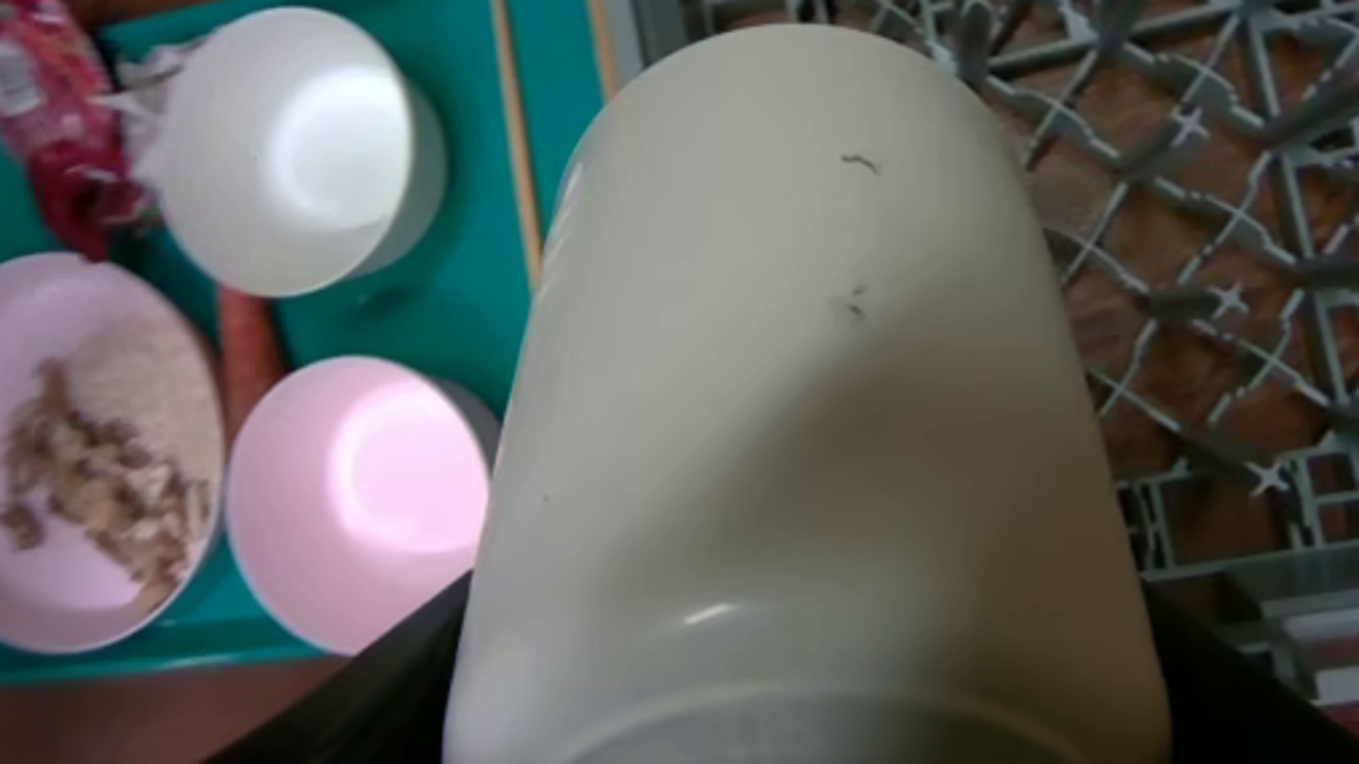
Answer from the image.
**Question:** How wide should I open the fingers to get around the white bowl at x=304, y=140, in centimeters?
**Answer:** 12.1

